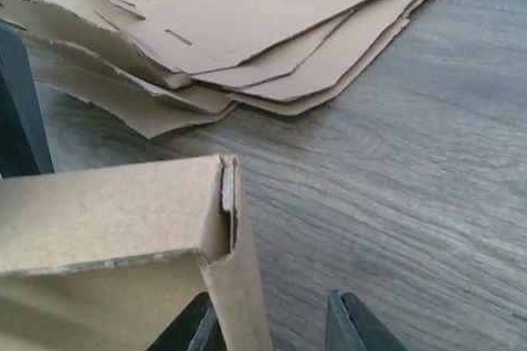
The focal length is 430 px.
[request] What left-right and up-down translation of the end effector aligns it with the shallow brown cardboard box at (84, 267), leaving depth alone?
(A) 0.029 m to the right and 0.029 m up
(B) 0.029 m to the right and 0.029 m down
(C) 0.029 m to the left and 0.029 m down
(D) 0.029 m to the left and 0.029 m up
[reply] (D)
